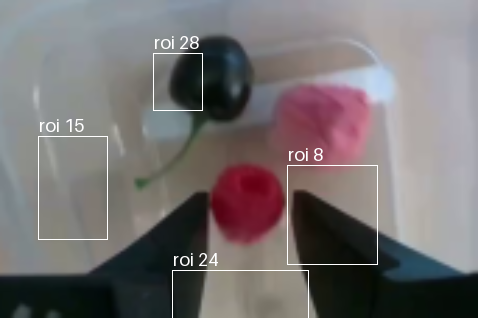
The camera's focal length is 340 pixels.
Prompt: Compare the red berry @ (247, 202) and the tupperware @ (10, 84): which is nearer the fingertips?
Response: The red berry.

